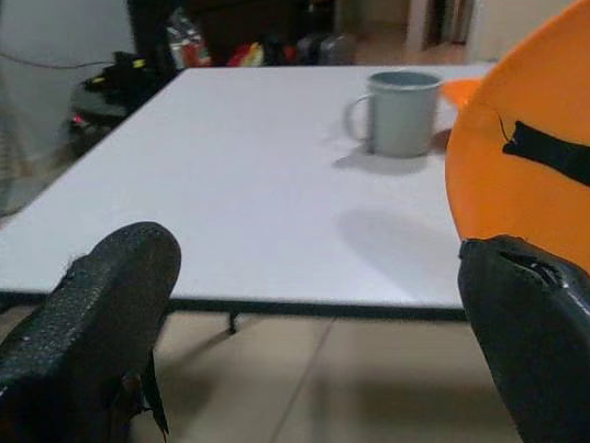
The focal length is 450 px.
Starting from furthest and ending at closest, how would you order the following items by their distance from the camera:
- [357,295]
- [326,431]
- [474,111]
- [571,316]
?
[326,431]
[357,295]
[474,111]
[571,316]

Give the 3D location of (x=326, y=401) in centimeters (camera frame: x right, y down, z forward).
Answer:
(6.9, 39.8, 99.8)

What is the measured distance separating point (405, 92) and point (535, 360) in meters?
0.417

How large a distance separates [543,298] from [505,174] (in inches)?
6.85

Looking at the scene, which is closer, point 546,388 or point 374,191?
point 546,388

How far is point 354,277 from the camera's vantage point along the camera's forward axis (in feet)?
1.060

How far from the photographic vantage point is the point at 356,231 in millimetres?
375

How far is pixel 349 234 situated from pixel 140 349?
301 mm

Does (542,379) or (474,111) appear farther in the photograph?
(474,111)

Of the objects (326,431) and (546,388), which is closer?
(546,388)

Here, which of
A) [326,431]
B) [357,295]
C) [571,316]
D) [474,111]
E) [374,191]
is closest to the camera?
[571,316]

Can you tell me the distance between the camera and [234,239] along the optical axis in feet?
1.212

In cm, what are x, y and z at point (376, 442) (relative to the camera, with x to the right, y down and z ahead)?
(16.2, 44.4, 91.2)

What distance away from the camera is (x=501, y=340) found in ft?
0.277

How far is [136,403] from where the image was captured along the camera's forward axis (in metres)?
0.075

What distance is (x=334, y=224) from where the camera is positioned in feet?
1.262

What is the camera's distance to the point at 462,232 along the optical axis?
0.770ft

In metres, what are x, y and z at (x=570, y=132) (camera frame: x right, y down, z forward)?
(0.130, -0.042, 0.213)

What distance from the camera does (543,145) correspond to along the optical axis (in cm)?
22.0

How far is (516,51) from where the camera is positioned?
0.215 metres

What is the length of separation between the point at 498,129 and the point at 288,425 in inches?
34.44

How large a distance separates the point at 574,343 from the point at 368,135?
46.0 cm

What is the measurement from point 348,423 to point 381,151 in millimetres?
675
